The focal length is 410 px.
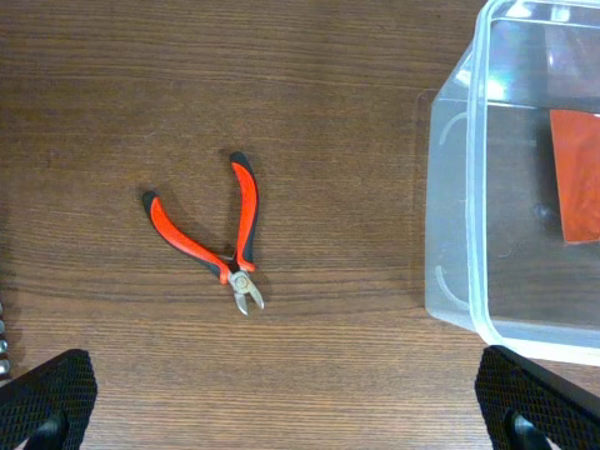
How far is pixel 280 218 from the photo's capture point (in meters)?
0.29

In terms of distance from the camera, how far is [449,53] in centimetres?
31.7

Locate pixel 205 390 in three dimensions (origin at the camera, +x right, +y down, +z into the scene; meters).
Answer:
(-0.062, 0.109, 0.265)

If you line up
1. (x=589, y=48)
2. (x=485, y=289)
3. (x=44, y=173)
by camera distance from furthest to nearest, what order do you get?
1. (x=44, y=173)
2. (x=589, y=48)
3. (x=485, y=289)

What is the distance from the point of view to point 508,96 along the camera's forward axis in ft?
1.00

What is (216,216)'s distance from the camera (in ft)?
0.94

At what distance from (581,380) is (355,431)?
6.29 inches

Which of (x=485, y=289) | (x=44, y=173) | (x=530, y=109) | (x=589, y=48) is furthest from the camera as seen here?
(x=530, y=109)

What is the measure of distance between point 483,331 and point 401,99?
0.618 feet

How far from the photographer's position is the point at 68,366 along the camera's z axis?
0.274 feet

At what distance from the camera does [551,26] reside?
0.23 meters

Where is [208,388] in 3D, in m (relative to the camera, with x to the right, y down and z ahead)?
(-0.061, 0.108, 0.266)

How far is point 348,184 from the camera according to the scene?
294 millimetres

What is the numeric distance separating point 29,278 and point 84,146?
0.10m

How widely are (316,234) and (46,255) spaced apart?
18.8 centimetres

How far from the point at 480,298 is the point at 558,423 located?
12.5cm

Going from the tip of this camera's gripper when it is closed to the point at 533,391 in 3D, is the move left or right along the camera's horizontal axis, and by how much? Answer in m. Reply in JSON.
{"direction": "right", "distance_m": 0.047}

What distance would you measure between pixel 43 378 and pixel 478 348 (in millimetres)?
272

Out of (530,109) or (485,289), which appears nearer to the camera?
(485,289)

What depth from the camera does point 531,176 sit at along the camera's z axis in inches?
11.89

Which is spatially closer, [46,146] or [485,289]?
[485,289]

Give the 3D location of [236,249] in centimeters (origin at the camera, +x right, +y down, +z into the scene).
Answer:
(-4.3, 1.6, 27.3)

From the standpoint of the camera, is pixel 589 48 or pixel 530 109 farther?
pixel 530 109

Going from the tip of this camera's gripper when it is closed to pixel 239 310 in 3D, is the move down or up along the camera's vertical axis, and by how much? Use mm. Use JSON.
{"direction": "down", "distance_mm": 24}

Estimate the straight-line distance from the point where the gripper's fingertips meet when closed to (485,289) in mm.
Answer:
129

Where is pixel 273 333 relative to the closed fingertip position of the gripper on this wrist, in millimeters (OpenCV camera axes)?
(-15, 39, 179)

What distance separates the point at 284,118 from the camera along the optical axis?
0.30m
